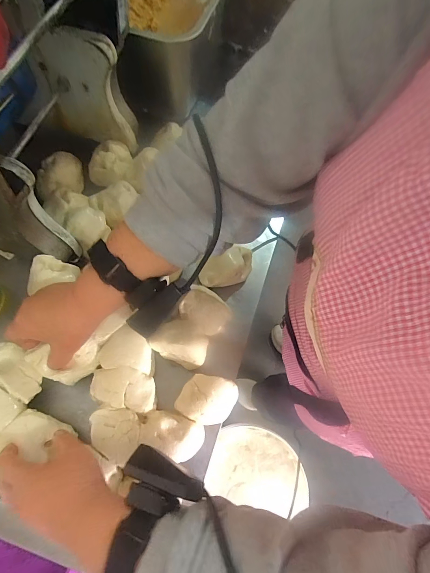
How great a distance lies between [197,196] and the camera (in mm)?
262

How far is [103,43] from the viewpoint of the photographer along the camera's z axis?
400 millimetres

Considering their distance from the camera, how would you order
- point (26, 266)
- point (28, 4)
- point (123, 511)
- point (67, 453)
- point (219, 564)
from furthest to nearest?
point (26, 266)
point (28, 4)
point (67, 453)
point (123, 511)
point (219, 564)

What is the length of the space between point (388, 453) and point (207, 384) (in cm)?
21.0

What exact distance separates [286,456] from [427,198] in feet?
2.529

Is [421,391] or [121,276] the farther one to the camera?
[121,276]

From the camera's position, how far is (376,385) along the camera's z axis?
7.36 inches

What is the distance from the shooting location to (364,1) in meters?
0.183

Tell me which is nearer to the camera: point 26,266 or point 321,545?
point 321,545

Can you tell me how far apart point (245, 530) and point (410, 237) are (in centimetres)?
22.7

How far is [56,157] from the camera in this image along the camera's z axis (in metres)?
0.511

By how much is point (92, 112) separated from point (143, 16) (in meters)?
0.281

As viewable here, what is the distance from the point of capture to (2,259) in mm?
460

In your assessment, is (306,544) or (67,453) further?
(67,453)

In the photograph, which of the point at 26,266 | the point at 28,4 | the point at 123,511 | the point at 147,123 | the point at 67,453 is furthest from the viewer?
the point at 147,123

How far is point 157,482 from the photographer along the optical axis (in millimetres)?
250

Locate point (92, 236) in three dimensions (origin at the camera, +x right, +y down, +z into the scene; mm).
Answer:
(-179, -71, 448)

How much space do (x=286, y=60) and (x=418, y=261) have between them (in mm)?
147

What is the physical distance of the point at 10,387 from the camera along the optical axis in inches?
13.69

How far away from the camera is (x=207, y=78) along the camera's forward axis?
61.7cm

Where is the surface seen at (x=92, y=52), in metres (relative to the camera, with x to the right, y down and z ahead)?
(-0.159, -0.299, 0.418)

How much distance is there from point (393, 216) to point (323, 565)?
0.224 meters

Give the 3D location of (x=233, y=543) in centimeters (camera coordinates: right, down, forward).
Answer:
(1.3, 18.1, 20.4)
